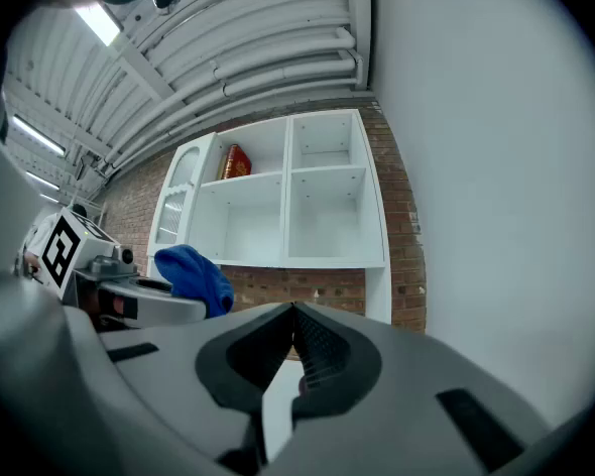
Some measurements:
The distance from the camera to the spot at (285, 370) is 0.566 m.
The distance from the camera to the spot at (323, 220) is 0.699 m.
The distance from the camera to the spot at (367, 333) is 0.063 m.
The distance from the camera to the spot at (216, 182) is 0.569 m.
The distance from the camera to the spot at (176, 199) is 0.598 m.
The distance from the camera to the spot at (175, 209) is 0.586 m.
